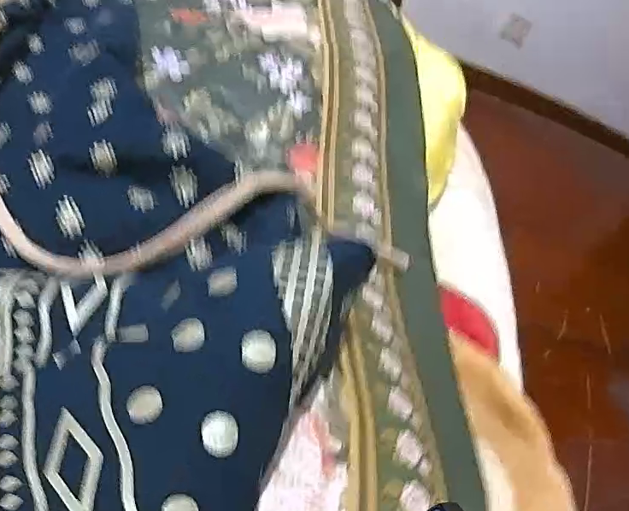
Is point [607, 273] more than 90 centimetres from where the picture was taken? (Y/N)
Y.
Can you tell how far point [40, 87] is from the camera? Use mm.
Its depth is about 206 millimetres.
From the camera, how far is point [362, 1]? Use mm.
About 361 millimetres from the camera.
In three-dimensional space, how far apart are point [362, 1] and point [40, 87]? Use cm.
Around 24.9 centimetres, point to point.
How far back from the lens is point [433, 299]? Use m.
Around 0.237 metres.
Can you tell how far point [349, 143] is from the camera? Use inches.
I'd say 10.7 inches.
